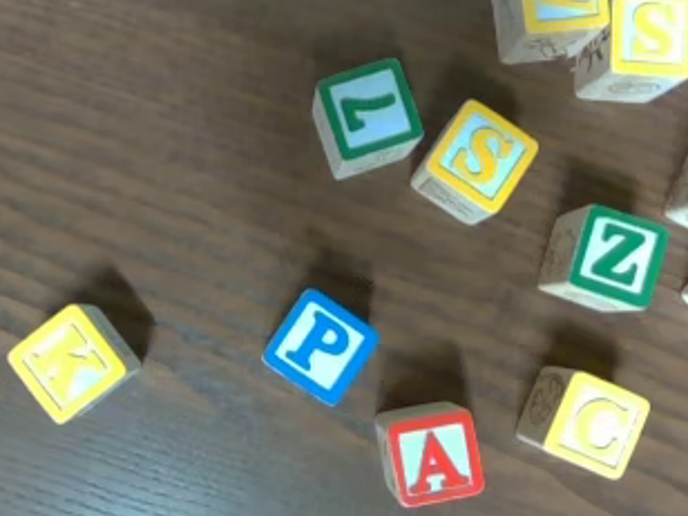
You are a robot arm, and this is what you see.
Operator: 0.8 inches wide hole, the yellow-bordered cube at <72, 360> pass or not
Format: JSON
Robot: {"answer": false}
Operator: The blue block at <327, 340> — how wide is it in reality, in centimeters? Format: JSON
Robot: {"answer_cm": 2.9}
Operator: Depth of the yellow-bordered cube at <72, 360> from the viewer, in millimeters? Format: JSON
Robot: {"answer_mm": 244}
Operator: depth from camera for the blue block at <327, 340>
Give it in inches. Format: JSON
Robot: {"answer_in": 9.7}
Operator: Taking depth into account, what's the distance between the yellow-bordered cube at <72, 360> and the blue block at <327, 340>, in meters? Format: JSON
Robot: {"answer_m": 0.086}
